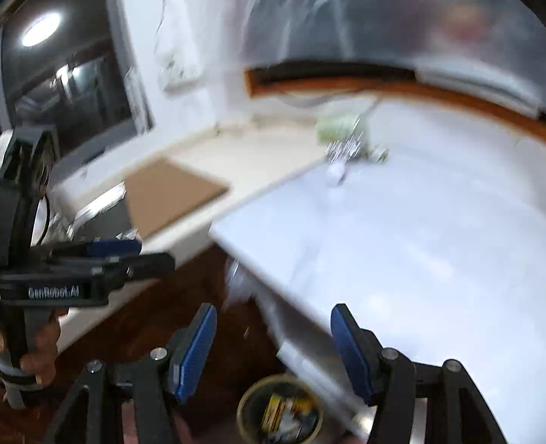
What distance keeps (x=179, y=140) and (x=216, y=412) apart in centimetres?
96.3

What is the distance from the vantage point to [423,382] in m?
0.06

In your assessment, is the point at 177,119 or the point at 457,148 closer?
the point at 457,148

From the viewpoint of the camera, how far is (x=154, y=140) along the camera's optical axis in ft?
2.30

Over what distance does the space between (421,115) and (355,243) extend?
12.67 inches

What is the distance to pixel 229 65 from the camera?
52.6 cm

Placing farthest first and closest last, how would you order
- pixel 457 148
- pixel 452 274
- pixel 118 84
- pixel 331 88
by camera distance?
pixel 118 84
pixel 331 88
pixel 457 148
pixel 452 274

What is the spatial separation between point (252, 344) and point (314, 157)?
46.4cm

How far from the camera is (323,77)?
1.579 ft

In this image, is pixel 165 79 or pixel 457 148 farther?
pixel 165 79

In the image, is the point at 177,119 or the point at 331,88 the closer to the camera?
the point at 331,88

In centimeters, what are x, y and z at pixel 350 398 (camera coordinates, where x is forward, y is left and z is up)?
(31.3, -14.2, -31.3)

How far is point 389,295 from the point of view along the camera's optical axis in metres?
0.17

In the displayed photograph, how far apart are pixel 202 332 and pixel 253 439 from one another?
0.64 m

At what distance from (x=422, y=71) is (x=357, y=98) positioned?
0.18m

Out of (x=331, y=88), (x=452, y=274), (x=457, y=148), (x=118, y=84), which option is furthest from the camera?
(x=118, y=84)

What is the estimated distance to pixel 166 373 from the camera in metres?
0.06

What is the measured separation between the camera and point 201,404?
508 mm

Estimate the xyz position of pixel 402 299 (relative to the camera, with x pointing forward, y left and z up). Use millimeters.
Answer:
(164, -107, -62)

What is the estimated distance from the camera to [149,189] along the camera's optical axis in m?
0.47

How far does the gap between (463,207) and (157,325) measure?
51.6 cm

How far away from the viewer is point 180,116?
72.3 centimetres

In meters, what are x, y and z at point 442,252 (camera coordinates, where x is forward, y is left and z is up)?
(0.191, -0.174, -0.027)
